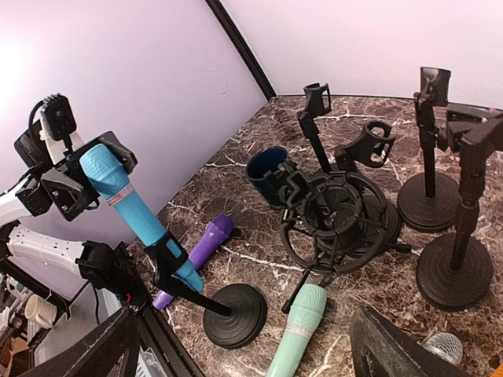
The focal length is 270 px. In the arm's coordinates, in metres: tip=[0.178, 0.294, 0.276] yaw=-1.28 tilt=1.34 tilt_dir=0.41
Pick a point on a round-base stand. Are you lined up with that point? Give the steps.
Round-base stand: at (233, 331)
Going straight down, the gripper lands: below the image
Gap right in the image ~ -0.159 m
Gap up in the image ~ 0.104 m
Image right, in the arm's axes = (cos(yaw), sin(yaw)) = (cos(-1.28), sin(-1.28)) = (0.287, -0.958)
Image up, in the arm's axes = (-sin(yaw), cos(yaw)) = (0.958, 0.287)
Move = gap right * image right + gap up * image up = -0.159 * (0.287, -0.958) + 0.104 * (0.958, 0.287) = (0.054, 0.182) m
New position = tip + move = (0.178, 0.294) + (0.054, 0.182) = (0.232, 0.476) m
Distance to move = sqrt(0.054**2 + 0.182**2) = 0.190 m
Lined up (within 0.02 m)? 0.190 >= 0.02, so no
